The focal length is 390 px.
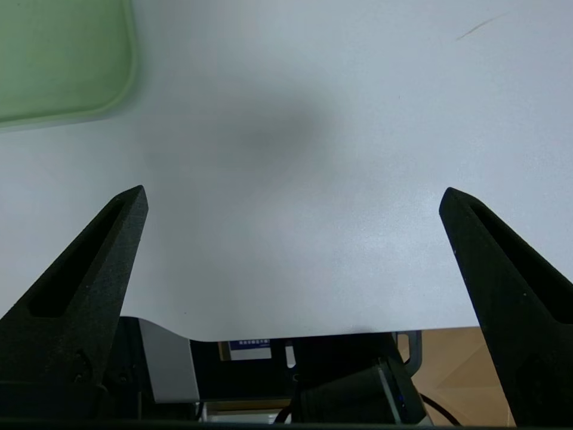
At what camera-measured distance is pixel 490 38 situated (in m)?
0.232

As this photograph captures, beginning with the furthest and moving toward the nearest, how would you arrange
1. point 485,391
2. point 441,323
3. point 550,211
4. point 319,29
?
point 485,391, point 441,323, point 550,211, point 319,29

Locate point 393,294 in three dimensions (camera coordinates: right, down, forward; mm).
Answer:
(72, 54, 269)

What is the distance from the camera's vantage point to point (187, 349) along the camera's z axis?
1.274 feet

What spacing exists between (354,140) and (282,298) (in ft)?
0.385

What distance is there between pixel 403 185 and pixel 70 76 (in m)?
0.225

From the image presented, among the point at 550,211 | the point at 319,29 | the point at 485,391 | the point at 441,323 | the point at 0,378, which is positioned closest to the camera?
the point at 0,378

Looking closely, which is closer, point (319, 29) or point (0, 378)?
point (0, 378)

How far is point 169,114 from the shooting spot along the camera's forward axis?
9.64 inches

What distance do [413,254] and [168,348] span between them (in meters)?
0.265

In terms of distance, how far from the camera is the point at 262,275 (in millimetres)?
268

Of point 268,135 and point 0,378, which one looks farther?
point 268,135

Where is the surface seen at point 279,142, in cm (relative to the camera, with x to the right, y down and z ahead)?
(-0.5, -4.6, 24.8)

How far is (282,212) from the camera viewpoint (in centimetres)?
25.8

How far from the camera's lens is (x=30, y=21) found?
0.759ft

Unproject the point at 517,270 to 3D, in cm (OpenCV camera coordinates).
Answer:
(5.2, 1.3, 9.2)

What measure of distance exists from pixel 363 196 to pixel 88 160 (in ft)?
0.606

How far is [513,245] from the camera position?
9.5 cm

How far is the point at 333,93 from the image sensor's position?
24.1 cm

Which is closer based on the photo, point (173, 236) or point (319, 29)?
point (319, 29)

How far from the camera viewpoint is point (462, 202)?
0.111 metres

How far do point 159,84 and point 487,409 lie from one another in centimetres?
124.1
